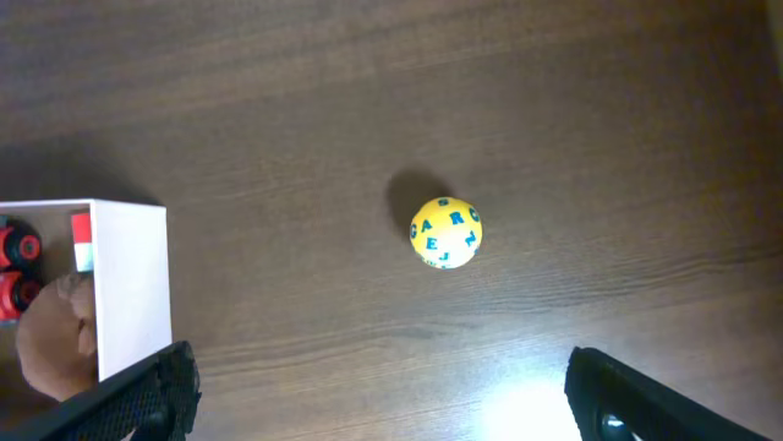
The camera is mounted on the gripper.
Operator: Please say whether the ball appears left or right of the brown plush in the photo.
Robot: right
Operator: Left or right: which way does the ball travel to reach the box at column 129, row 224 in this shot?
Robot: left
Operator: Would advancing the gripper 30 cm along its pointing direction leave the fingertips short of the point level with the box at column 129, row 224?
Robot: no
